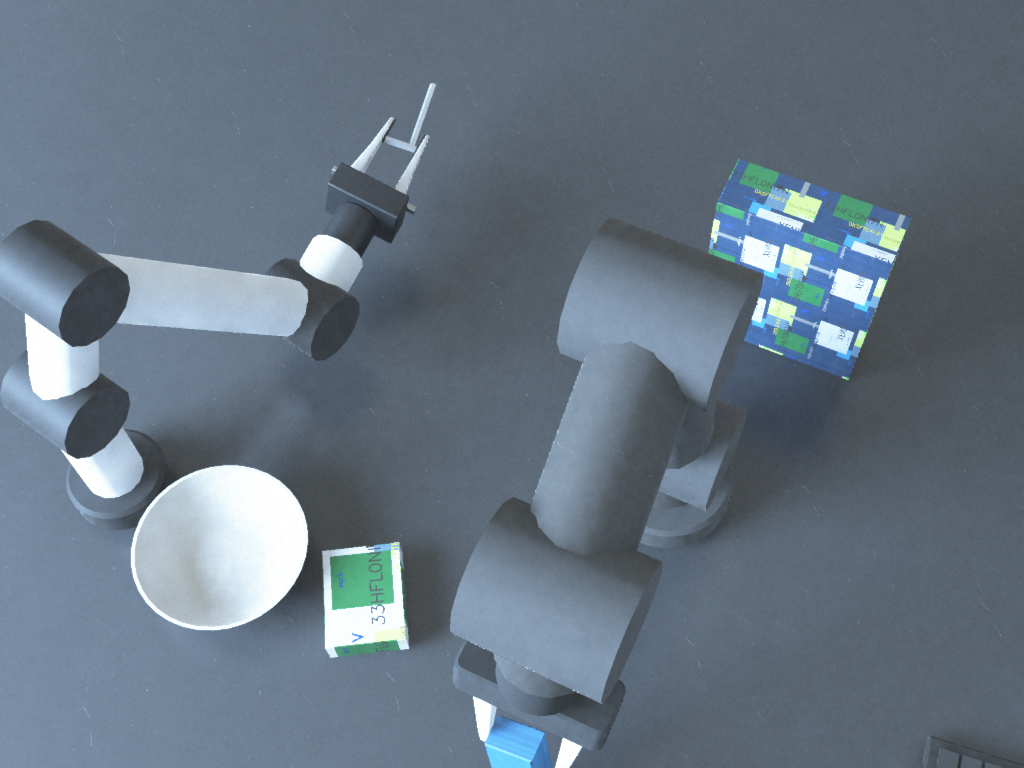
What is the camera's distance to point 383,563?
1205 mm

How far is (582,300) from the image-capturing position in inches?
32.44

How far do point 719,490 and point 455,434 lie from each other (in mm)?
263

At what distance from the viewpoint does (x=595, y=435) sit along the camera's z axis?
813 mm

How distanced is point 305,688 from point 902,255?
2.450ft

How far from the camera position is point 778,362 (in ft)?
4.353

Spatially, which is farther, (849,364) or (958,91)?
(958,91)

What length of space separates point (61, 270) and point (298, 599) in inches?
15.15

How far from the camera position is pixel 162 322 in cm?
111.7

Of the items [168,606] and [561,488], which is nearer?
[561,488]

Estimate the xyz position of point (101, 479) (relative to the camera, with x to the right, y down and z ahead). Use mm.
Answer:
(-373, 87, 1204)

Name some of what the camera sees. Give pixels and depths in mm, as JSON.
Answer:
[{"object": "box", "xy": [364, 600], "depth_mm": 1189}]

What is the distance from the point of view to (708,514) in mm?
1211

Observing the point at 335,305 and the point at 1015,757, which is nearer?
the point at 1015,757

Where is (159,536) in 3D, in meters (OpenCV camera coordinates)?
(-0.327, 0.141, 1.227)

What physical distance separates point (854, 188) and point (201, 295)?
0.714m

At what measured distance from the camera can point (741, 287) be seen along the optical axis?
81.0 cm

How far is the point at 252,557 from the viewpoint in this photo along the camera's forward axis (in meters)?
1.237
